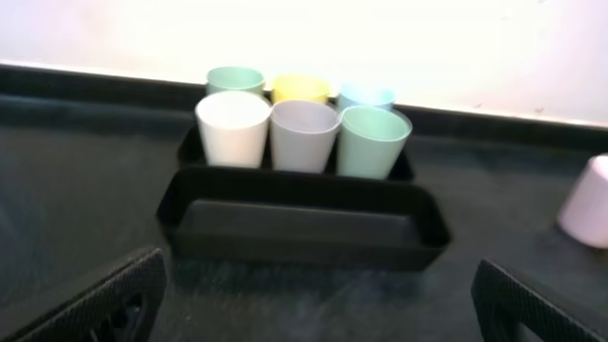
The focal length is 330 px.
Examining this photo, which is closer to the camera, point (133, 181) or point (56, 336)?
point (56, 336)

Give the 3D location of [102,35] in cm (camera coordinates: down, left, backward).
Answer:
(-18.8, 27.9, -44.6)

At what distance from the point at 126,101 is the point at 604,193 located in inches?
24.16

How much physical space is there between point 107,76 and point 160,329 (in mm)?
389

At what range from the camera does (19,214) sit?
1.021 feet

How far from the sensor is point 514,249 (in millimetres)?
346

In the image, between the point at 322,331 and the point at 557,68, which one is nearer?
the point at 322,331

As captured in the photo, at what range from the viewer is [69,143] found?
0.410m

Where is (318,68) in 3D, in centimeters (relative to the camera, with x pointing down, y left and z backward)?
(-14.5, -2.1, -46.0)

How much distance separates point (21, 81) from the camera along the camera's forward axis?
47.2cm

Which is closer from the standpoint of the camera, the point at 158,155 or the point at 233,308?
the point at 233,308

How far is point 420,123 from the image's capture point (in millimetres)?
499

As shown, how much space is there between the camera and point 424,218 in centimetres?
33.7

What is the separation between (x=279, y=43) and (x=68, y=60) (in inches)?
12.17

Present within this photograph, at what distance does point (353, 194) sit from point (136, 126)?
0.321m

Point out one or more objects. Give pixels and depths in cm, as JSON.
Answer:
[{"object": "black tray", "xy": [299, 227], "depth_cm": 33.6}]

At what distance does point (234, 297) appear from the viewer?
26.6 centimetres

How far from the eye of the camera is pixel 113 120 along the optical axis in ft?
1.522
